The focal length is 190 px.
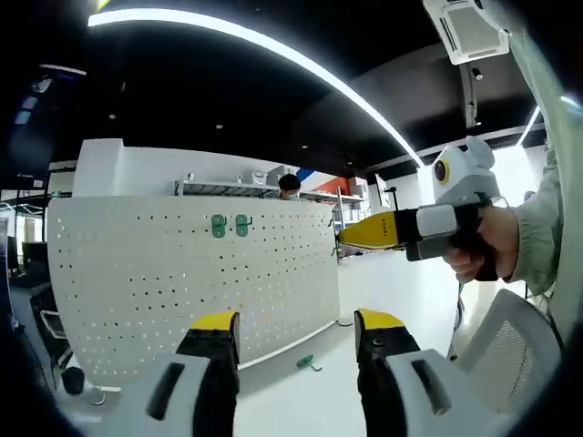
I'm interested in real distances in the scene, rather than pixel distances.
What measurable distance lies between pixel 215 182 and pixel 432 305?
2509 mm

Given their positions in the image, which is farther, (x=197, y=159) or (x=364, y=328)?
(x=197, y=159)

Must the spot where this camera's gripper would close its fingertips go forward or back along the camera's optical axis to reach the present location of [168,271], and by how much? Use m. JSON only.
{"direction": "forward", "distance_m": 0.146}

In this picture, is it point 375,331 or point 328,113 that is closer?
point 375,331

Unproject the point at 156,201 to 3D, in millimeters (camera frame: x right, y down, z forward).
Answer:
(-239, -37, 269)

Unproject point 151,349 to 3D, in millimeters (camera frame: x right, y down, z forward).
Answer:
(-256, 225, 215)

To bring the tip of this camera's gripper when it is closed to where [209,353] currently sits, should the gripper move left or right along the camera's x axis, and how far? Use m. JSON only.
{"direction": "left", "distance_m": 0.032}

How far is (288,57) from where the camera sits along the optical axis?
1.235 m

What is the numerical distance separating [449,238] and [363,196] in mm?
4869

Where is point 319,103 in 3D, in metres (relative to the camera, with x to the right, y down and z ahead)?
(0.356, -1.751, 2.424)

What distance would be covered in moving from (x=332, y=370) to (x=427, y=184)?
225.59 inches

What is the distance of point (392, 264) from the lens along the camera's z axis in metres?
1.269

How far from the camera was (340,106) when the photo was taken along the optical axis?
251.3cm

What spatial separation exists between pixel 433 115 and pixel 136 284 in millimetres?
4295

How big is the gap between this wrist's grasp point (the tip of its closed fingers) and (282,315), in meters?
0.335

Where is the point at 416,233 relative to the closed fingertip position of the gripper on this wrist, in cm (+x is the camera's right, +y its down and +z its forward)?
(9.4, -4.2, 0.0)

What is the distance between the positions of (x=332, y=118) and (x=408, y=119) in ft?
5.095

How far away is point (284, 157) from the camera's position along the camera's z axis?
12.180 ft

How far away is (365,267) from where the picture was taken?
1.352 meters

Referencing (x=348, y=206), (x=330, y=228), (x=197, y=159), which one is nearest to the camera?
(x=330, y=228)

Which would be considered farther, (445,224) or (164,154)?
(164,154)

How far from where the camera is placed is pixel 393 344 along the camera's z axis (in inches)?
2.67

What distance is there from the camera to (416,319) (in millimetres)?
424

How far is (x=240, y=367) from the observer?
318 mm

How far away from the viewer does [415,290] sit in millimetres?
644

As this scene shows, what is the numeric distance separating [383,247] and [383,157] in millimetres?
5161

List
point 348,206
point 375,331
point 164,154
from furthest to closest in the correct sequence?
1. point 348,206
2. point 164,154
3. point 375,331
